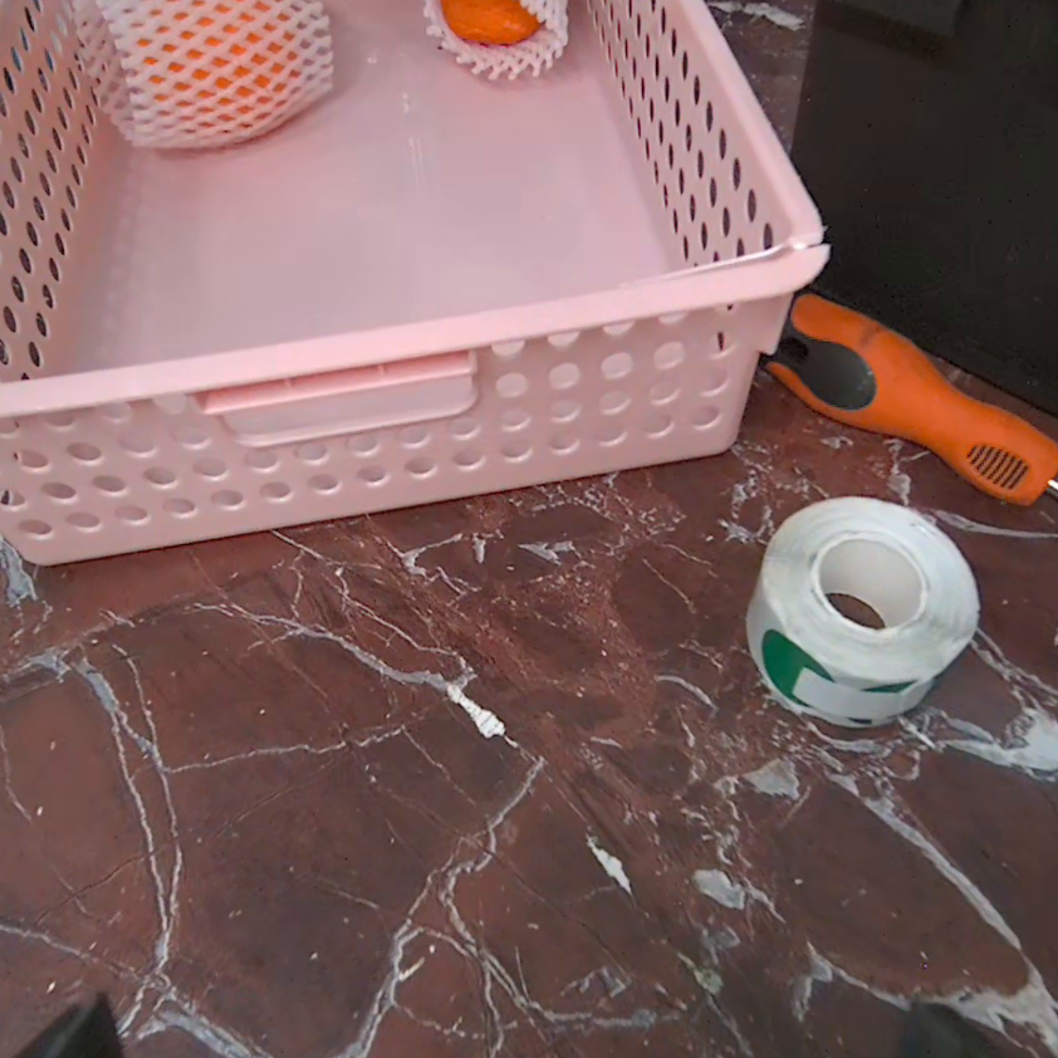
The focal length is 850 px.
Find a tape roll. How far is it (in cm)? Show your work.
Position in the image: (842, 672)
Endpoints: (831, 722), (896, 505)
Size in the image = √((896 - 831)² + (722 - 505)²) = 227 px
Actual size ≈ 5.9 cm
Depth = focal length · actual size / size in the image = 850 · 5.9 / 227 = 22.1 cm
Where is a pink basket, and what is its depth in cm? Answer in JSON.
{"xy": [131, 321], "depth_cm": 34.0}
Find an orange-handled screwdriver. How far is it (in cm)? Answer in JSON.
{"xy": [860, 373], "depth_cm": 26.7}
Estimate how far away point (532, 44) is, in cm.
39.1
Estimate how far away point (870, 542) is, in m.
0.232
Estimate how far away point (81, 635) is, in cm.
26.7
